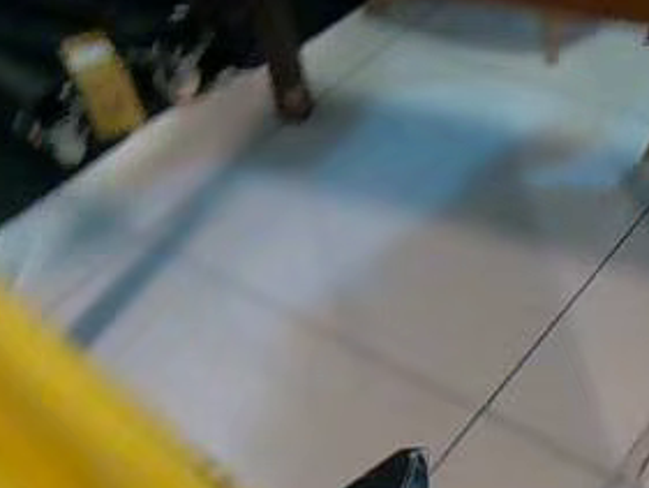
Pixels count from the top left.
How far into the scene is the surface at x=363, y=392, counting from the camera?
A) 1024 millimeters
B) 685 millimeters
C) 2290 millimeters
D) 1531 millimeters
A
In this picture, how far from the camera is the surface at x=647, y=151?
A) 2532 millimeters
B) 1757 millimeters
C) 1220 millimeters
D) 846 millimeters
C
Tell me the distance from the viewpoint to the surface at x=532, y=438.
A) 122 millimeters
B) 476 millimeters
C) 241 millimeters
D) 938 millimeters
D
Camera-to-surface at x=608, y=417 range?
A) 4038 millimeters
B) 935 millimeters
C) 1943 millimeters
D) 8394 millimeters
B
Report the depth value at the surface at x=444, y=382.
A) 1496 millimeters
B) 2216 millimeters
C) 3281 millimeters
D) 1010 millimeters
D
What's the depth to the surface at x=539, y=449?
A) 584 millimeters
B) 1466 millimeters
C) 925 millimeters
C
